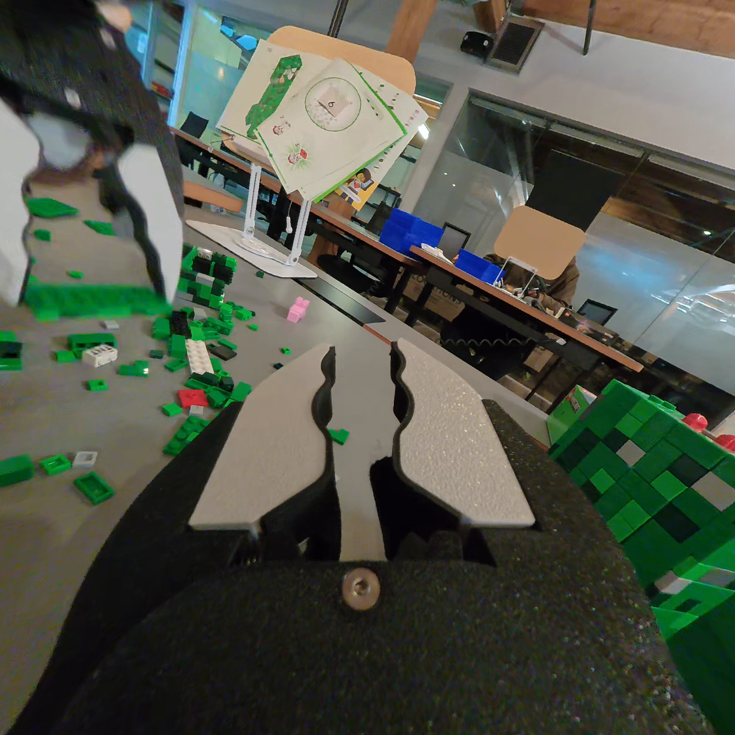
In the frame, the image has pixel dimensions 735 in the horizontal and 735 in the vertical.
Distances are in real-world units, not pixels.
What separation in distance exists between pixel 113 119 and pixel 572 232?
1.660 m

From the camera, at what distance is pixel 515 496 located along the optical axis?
0.068 m

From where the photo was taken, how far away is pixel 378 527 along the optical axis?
0.200 meters

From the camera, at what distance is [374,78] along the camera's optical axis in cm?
49.1

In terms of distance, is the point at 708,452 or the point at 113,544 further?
the point at 708,452

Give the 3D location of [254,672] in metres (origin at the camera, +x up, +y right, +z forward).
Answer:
(-0.040, -0.015, 0.041)

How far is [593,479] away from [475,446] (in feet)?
0.313

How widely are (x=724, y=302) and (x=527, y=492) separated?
4.155 metres

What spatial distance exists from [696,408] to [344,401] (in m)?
4.131

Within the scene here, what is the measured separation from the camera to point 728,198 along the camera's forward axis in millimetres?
2700

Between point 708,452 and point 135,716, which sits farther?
point 708,452

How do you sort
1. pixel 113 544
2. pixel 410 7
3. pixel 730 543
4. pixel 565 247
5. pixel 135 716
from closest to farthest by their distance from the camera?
pixel 135 716
pixel 113 544
pixel 730 543
pixel 565 247
pixel 410 7

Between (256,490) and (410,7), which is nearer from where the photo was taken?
(256,490)

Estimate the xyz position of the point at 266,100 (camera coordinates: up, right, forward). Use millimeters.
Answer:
(475, -181, 573)

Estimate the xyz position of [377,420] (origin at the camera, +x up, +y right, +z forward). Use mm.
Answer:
(-52, 10, 308)

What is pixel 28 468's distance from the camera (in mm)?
136

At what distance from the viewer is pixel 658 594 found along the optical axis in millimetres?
106

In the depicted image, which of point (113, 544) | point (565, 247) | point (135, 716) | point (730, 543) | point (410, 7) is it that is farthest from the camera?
point (410, 7)

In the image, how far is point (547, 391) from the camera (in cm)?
365.4

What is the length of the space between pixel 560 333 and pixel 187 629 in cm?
175.7

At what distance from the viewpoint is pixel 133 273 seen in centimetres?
33.9

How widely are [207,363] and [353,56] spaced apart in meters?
0.572

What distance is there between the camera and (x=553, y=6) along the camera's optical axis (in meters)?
2.895
